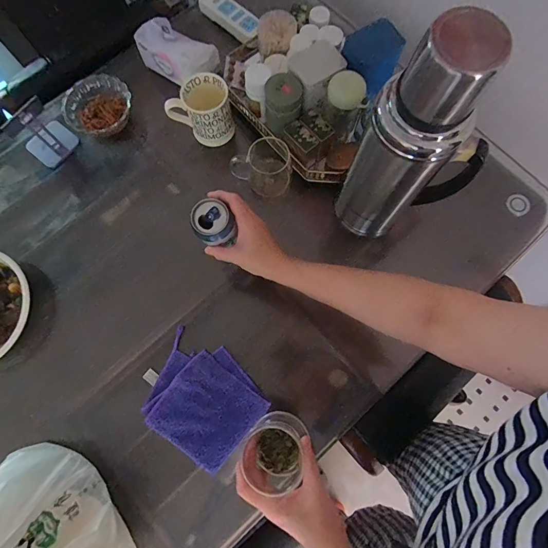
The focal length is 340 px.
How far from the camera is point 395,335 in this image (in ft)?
1.358

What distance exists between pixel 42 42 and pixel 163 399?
1.375 meters

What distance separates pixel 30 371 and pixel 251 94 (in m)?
0.637

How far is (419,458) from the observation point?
1.955 feet

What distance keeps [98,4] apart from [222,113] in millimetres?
992

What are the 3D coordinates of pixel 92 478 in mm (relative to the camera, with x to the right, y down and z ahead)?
(-283, 319, 530)

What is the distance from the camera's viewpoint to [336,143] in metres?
0.692

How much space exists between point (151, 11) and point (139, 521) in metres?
1.478

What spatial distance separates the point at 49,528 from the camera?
0.451 m

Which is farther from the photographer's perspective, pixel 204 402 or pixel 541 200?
pixel 541 200

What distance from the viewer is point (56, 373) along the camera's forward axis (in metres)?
0.633

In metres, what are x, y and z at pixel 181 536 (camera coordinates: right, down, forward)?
(-0.157, 0.448, 0.579)

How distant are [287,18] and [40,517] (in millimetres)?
889

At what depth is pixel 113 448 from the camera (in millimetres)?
618

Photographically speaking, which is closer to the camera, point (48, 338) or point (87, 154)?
point (48, 338)

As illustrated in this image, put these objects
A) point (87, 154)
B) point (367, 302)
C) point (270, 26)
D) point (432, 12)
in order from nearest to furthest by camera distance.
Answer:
point (367, 302) → point (432, 12) → point (270, 26) → point (87, 154)

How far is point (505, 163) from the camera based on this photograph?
0.677 meters

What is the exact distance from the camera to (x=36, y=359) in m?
0.619

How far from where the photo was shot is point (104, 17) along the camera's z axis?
120.6 cm

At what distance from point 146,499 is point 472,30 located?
0.781 m

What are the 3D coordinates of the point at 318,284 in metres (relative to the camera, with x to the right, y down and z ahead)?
(0.059, 0.014, 0.453)

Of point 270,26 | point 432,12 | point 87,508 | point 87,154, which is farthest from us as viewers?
point 87,154

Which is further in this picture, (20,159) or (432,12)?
(20,159)
